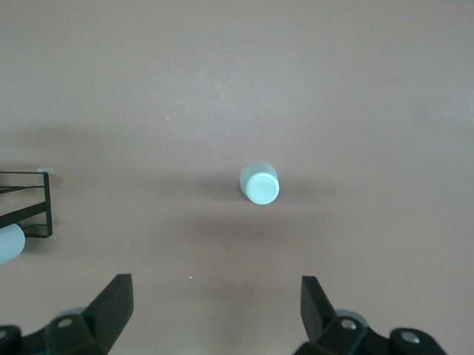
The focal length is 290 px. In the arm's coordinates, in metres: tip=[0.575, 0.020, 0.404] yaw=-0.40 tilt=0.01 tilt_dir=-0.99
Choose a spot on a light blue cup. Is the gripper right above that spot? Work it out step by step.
Light blue cup: pixel (259, 177)
Spot straight below the gripper: (230, 184)
Offset right in the picture ≈ 0.051 m
Offset up in the picture ≈ 0.021 m
Picture right, in the arm's axes = (cos(yaw), sin(yaw)) = (cos(-0.40), sin(-0.40)) = (0.921, -0.389)
Picture up, in the arm's axes = (-sin(yaw), cos(yaw)) = (0.389, 0.921)
Move = offset right * picture right + offset up * picture up = 0.051 * (0.921, -0.389) + 0.021 * (0.389, 0.921) = (0.055, 0.000) m
New position = tip + move = (0.575, 0.020) + (0.055, 0.000) = (0.630, 0.020) m
Length of the move = sqrt(0.055^2 + 0.000^2) = 0.055 m
Lined up (within 0.02 m)? 0.055 >= 0.02, so no
